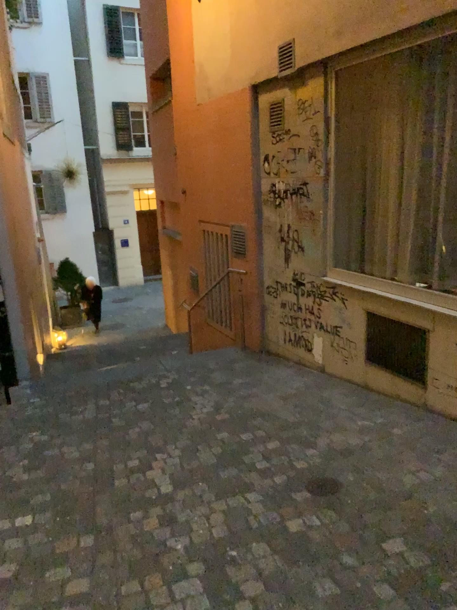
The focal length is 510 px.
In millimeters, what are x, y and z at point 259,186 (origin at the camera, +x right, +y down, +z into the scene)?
(308, -1082, 4887)

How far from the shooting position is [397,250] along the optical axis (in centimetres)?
374

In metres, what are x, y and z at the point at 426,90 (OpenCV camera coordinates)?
(1.30, -1.36, 3.32)

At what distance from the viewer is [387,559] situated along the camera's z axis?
1.97 metres

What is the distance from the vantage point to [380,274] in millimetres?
3932

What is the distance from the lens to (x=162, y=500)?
257 centimetres

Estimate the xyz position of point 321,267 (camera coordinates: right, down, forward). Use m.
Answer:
(0.79, -0.26, 4.27)

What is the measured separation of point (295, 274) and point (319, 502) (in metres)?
2.47

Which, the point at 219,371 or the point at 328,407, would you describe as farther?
the point at 219,371

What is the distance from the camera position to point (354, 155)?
400cm

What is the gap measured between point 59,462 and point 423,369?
237cm

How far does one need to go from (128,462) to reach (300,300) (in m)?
2.19

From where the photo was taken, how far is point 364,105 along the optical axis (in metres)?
3.82

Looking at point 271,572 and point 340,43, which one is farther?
point 340,43

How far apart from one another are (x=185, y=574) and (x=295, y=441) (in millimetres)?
1262

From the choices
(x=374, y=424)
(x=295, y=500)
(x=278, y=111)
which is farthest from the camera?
(x=278, y=111)

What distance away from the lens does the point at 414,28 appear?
302cm

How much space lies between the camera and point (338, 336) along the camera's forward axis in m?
4.14

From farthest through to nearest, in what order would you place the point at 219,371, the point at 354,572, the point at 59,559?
1. the point at 219,371
2. the point at 59,559
3. the point at 354,572

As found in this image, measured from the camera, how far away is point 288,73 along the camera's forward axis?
4141 mm

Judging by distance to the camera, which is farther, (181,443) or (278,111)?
(278,111)

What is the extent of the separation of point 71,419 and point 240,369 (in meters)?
1.62

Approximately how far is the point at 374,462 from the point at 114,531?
1.38m
